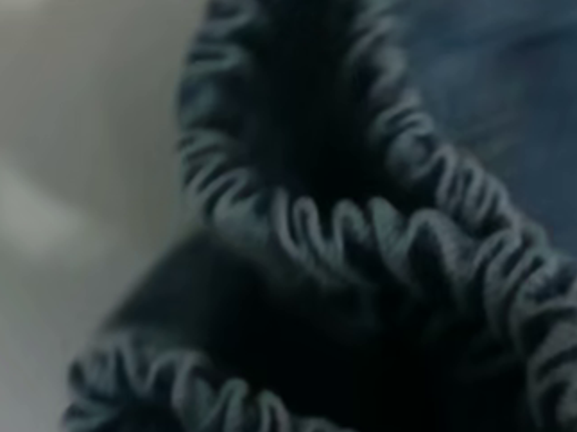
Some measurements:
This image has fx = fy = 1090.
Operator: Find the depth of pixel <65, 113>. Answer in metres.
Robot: Approx. 0.224 meters
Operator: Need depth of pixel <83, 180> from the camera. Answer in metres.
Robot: Approx. 0.226 meters
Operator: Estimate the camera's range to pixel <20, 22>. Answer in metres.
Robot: Approx. 0.220 meters
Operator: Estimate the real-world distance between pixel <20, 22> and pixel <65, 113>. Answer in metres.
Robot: Approx. 0.020 meters
